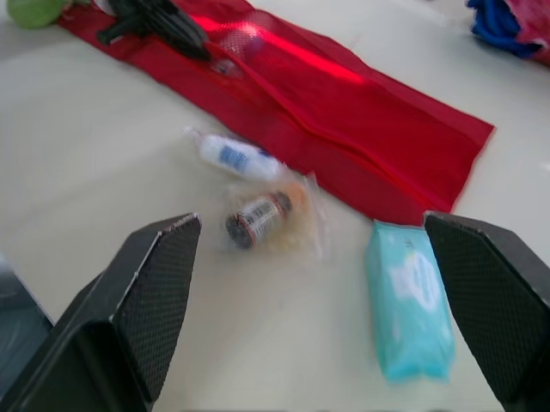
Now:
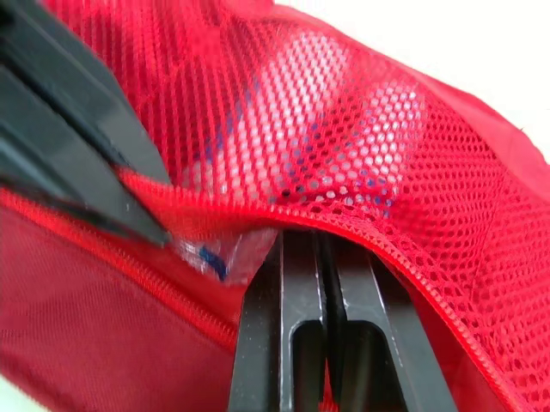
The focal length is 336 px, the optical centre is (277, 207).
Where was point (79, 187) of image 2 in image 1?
[194, 43]
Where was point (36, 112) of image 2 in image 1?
[185, 28]
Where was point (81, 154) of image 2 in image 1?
[194, 37]
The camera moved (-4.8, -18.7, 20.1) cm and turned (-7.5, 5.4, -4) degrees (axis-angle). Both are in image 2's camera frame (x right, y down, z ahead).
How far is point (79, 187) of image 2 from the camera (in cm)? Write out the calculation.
Match in image 1: (194, 43)
Lens distortion: small
Corrected for the turn = (194, 43) rotated by (7.5, -5.4, 4) degrees = (166, -29)
Disparity in y = -29 − 187 = -216 px
Pixels from centre = -29 − 207 = -236 px
Depth = (focal length × move down − pixels from centre × move ahead) ÷ disparity = (336 × (-18.7) − (-236) × 20.1) ÷ (-216) = (-6283.2 − (-4743.6)) ÷ (-216) = -1539.6 ÷ (-216) = 7.1 cm
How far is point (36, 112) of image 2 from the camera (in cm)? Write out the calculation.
Match in image 1: (185, 28)
Lens distortion: small
Corrected for the turn = (185, 28) rotated by (7.5, -5.4, 4) degrees = (156, -48)
Disparity in y = -48 − 112 = -160 px
Pixels from centre = -48 − 207 = -255 px
Depth = (focal length × move down − pixels from centre × move ahead) ÷ disparity = (336 × (-18.7) − (-255) × 20.1) ÷ (-160) = (-6283.2 − (-5125.5)) ÷ (-160) = -1157.7 ÷ (-160) = 7.2 cm
